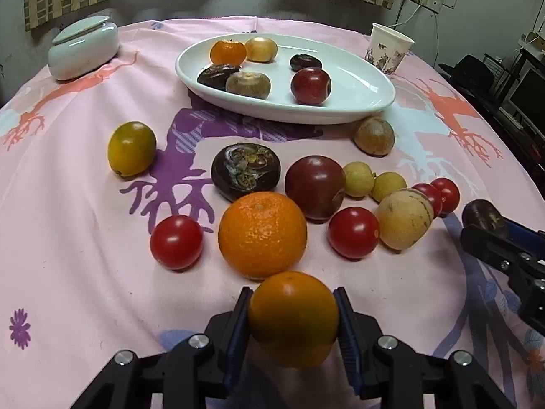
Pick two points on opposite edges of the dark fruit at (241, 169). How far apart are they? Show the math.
True size ≈ 4.5 cm
Opposite edges: (211, 178), (278, 160)
Apparent size = √((278 - 211)² + (178 - 160)²) = 69 px
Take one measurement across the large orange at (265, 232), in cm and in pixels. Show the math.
True size ≈ 4.4 cm
Opposite edges: (220, 250), (304, 218)
Apparent size = √((304 - 220)² + (250 - 218)²) = 90 px
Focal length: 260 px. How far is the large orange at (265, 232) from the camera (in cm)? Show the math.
Depth = focal length × true size / apparent size = 260 × 4.4 / 90 = 12.7 cm
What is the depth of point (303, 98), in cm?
22.4
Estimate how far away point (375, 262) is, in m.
0.160
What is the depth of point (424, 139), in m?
0.258
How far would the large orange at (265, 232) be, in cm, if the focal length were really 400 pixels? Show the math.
Depth = focal length × true size / apparent size = 400 × 4.4 / 90 = 19.6 cm
